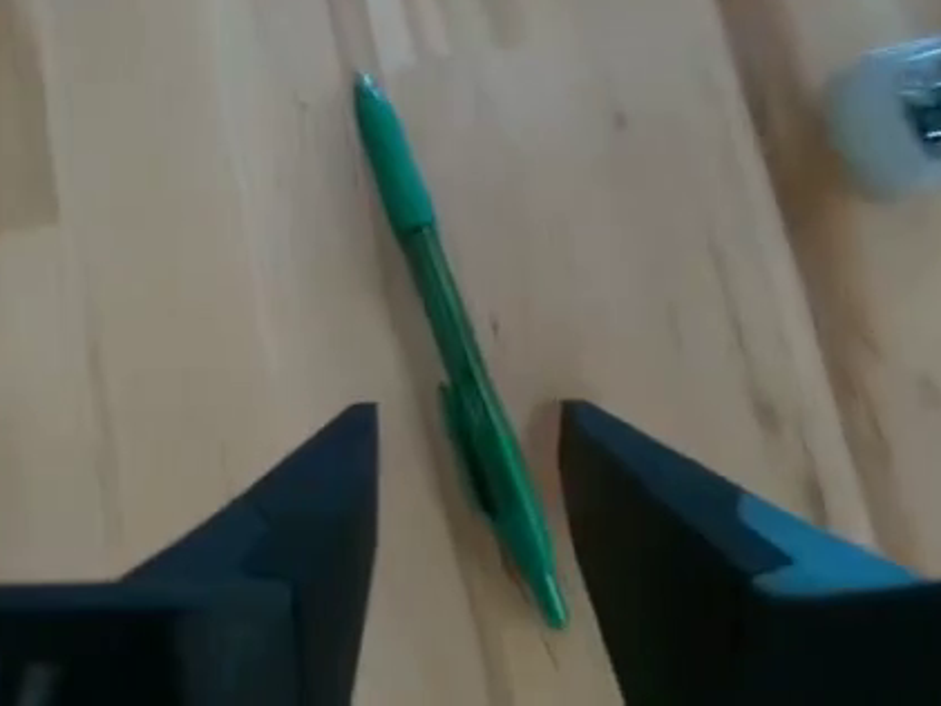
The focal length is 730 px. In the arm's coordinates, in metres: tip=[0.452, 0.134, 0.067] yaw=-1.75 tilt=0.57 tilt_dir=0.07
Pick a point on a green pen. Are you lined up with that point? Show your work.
Green pen: at (477, 421)
Spot straight below the gripper: (495, 436)
Error right in the picture: about -0.005 m
Error up in the picture: about 0.003 m
Picture right, in the arm's axes = (cos(yaw), sin(yaw)) = (cos(-1.75), sin(-1.75)) = (-0.178, -0.984)
Picture up, in the arm's axes = (-sin(yaw), cos(yaw)) = (0.984, -0.178)
Move = error right * picture right + error up * picture up = -0.005 * (-0.178, -0.984) + 0.003 * (0.984, -0.178) = (0.004, 0.004) m
New position = tip + move = (0.452, 0.134) + (0.004, 0.004) = (0.456, 0.138) m
Distance to move = sqrt(0.004^2 + 0.004^2) = 0.006 m
Lined up (within 0.02 m)? 0.006 < 0.02, so yes
